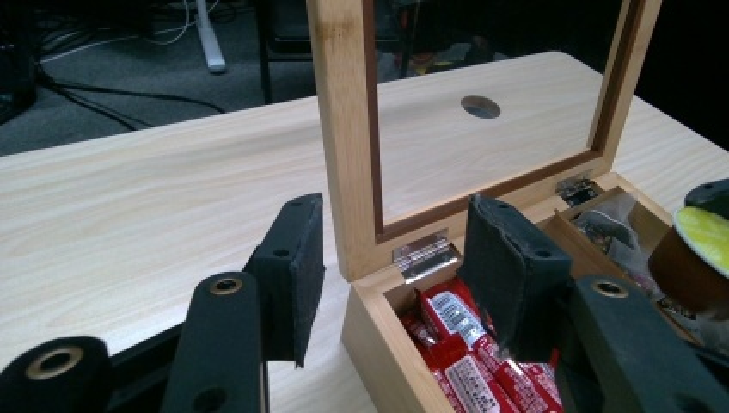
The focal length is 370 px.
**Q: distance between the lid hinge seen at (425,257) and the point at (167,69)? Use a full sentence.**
distance from the lid hinge seen at (425,257) to the point at (167,69) is roughly 165.0 cm

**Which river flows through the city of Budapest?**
The Danube flows through Budapest.

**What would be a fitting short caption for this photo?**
Robot grippers at an open snack box

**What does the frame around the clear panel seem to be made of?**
Light-coloured wood

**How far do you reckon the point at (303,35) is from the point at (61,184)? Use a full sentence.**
Taking depth into account, the point at (303,35) and the point at (61,184) are 82.5 cm apart.

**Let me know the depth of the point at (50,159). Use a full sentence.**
The distance from the camera to the point at (50,159) is 32.1 cm.

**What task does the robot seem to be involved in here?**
It seems to be putting items into or taking them out of an open compartment box.

